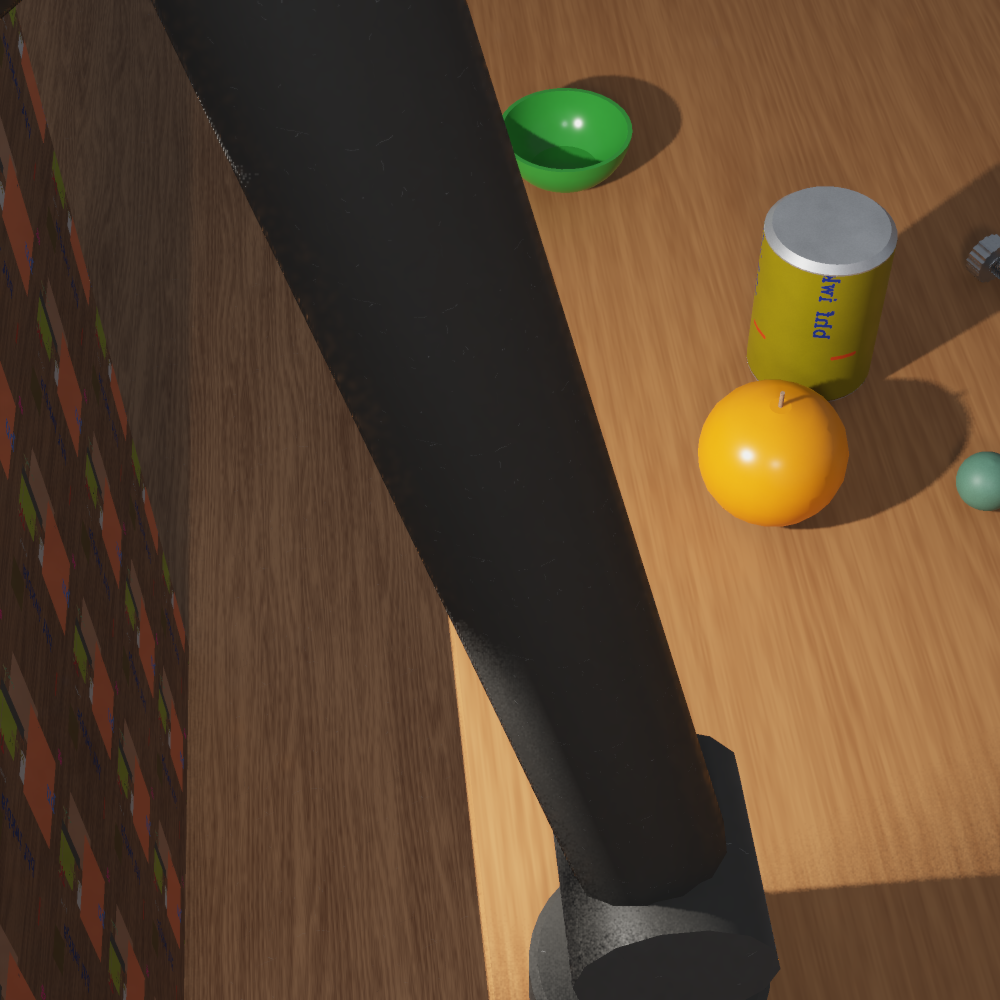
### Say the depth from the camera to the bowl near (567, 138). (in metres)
1.160

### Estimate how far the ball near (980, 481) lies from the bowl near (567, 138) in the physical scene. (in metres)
0.395

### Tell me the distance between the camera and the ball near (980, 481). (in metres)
0.931

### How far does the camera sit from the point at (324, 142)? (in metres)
0.355

